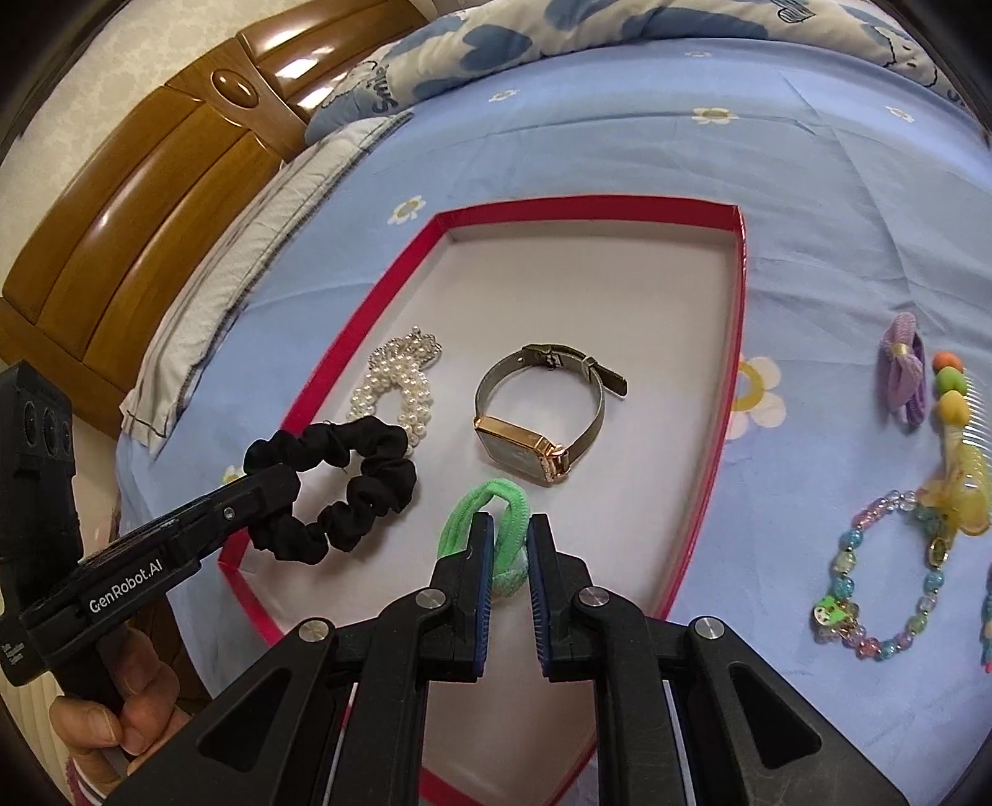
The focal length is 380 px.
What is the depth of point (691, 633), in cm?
6.4
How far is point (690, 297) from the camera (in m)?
0.16
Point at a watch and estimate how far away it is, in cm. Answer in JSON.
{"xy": [525, 451], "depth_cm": 13.9}
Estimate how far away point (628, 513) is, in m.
0.13
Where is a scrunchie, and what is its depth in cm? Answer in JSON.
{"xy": [387, 480], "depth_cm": 15.8}
